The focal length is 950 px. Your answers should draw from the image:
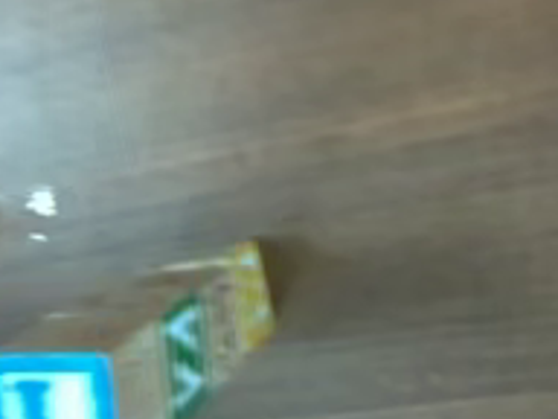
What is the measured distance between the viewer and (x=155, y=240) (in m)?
0.323

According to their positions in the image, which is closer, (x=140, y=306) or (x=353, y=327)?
(x=140, y=306)

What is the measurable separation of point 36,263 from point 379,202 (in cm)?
12.5

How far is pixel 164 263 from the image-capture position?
1.062ft

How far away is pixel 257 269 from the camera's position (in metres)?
0.309

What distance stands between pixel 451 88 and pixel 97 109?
120mm

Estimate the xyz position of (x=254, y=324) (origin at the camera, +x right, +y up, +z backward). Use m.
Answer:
(-0.008, -0.035, -0.299)

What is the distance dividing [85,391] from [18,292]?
150 millimetres

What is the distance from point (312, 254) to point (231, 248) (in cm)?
2.7

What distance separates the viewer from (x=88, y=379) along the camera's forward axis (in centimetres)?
20.0

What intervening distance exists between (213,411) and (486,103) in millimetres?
138

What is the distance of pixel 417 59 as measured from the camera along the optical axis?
0.290 m

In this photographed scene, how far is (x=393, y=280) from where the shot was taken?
11.96 inches

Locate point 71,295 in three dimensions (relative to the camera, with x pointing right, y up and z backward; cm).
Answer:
(-7.3, -3.0, -33.5)

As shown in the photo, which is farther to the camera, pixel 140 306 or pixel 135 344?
pixel 140 306

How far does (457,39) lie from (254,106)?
6.8cm

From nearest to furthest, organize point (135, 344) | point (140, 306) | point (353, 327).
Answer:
point (135, 344) → point (140, 306) → point (353, 327)

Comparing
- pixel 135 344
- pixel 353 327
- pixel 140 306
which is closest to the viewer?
pixel 135 344

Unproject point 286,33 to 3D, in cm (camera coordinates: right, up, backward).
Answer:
(0.2, 5.7, -30.0)

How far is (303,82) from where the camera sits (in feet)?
0.987

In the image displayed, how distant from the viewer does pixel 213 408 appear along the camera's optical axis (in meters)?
0.327

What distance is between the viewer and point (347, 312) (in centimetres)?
30.9
